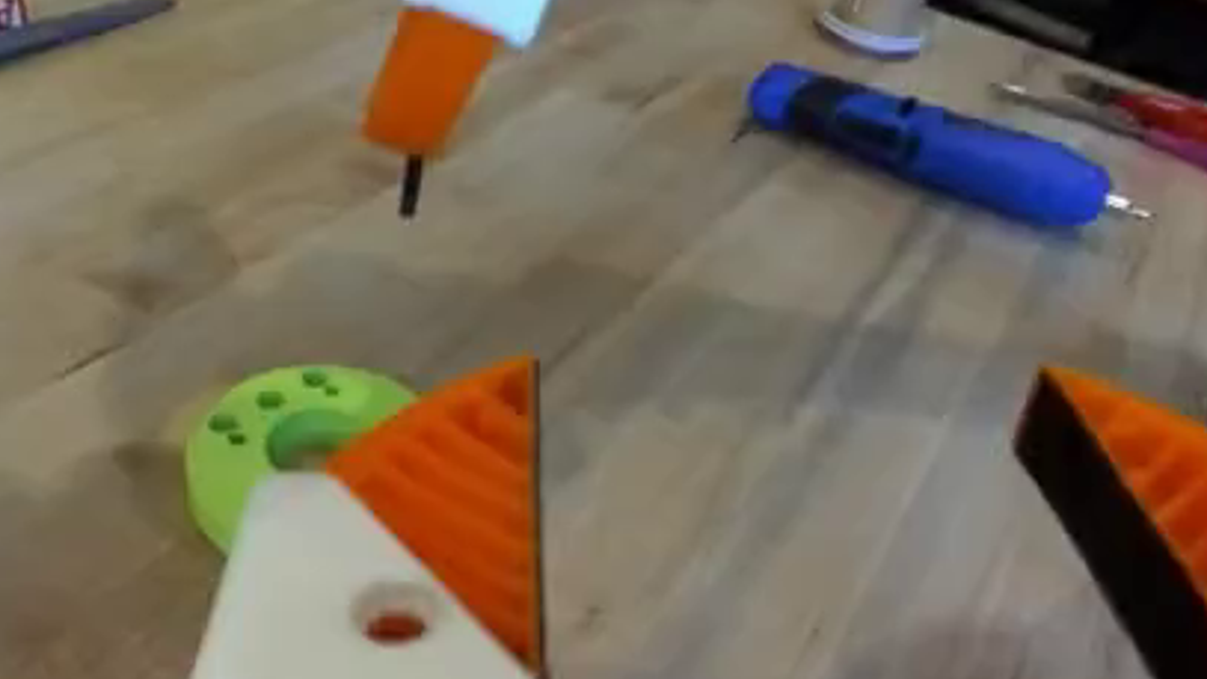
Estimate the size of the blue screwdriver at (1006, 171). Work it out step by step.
True size: about 24.6 cm
Endpoints: (752, 94), (1149, 215)
Size in pixels = sqrt((1149 - 752)^2 + (215 - 94)^2) = 415 px
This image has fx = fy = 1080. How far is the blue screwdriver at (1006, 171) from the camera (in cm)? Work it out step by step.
Depth = focal length * true size / size in pixels = 1080 * 24.6 / 415 = 64.0 cm
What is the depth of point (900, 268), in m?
0.556
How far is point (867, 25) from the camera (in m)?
0.777
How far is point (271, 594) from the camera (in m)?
0.117
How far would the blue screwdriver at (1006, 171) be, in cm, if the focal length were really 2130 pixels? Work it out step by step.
Depth = focal length * true size / size in pixels = 2130 * 24.6 / 415 = 126.3 cm
